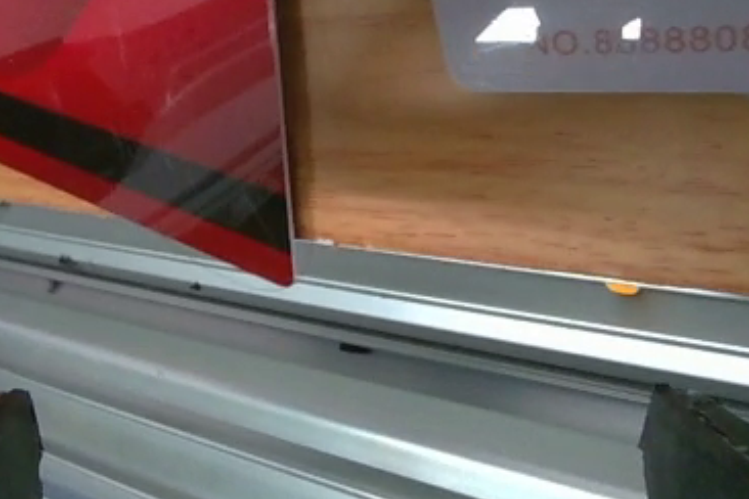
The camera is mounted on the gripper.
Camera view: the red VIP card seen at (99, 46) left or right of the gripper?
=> left
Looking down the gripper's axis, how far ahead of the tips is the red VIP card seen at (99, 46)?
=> 44 millimetres
